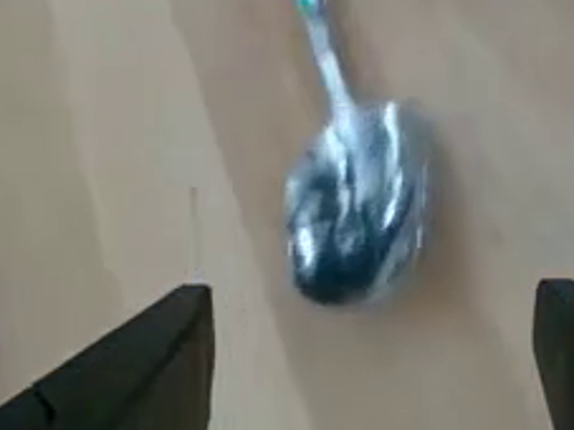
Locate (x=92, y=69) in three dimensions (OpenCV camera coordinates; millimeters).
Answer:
(-60, -45, 251)

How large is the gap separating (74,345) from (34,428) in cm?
16.8

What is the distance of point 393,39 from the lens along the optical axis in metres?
0.192

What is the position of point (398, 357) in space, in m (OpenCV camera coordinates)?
(0.024, 0.030, 0.176)

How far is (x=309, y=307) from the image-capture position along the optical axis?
0.191m

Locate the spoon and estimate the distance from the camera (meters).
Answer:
(337,132), 0.181 meters

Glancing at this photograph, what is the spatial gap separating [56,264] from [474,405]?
132mm

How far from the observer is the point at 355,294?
0.161 metres

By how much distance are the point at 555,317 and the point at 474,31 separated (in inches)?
3.85

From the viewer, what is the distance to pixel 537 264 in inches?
6.43

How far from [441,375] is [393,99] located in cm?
6.3

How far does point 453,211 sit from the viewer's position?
0.176 meters

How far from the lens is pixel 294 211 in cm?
17.7

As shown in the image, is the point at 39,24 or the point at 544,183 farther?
the point at 39,24

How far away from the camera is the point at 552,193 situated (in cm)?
16.4

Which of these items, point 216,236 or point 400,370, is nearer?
point 400,370

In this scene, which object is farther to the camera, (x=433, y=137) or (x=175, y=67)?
(x=175, y=67)

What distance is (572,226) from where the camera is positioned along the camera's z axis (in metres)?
0.161
